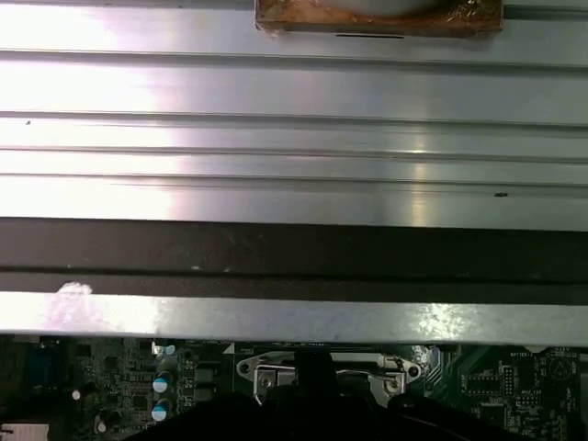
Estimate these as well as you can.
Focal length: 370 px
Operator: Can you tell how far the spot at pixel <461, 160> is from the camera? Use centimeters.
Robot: 23.9
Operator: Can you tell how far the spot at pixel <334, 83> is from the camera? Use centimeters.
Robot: 23.5
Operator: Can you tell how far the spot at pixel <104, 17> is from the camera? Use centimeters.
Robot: 23.4
